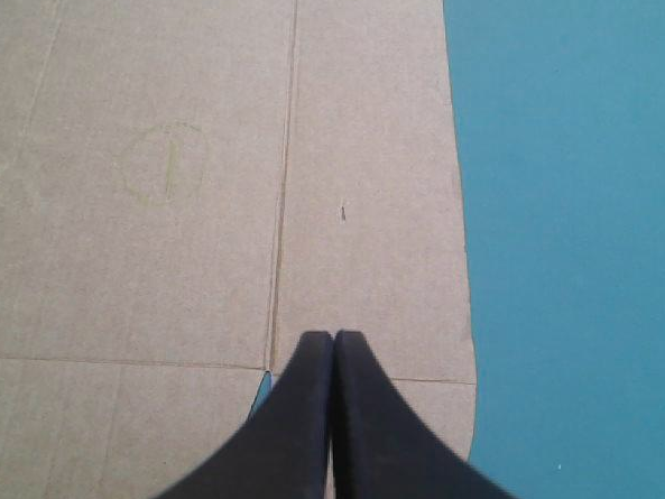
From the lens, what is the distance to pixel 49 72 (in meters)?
0.328

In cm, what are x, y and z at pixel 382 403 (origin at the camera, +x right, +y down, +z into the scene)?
(0.8, 2.4, 9.0)

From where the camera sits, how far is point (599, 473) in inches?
10.26

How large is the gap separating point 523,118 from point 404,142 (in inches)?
3.03

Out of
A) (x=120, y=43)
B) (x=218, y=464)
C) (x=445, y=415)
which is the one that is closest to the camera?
(x=218, y=464)

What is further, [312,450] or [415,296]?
[415,296]

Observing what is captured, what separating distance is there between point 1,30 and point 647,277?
40.3 centimetres

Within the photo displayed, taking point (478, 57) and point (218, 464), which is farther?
point (478, 57)

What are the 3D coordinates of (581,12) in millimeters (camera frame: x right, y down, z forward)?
(170, -162, 377)

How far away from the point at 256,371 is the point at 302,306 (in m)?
0.039

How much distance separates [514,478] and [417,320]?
3.21 inches

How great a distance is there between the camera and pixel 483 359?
0.909 feet

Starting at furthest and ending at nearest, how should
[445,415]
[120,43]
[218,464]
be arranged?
1. [120,43]
2. [445,415]
3. [218,464]

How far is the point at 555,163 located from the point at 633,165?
46mm

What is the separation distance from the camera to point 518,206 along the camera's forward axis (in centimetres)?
31.3

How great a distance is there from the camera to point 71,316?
0.271m

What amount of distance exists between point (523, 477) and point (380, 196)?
0.504 ft

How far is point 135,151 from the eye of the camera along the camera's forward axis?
310 mm

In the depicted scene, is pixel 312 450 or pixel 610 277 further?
pixel 610 277

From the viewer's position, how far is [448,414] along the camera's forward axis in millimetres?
266

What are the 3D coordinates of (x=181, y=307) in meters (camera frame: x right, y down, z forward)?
(-0.075, 0.029, 0.277)

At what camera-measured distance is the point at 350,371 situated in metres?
0.099

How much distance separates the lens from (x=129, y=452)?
249 millimetres
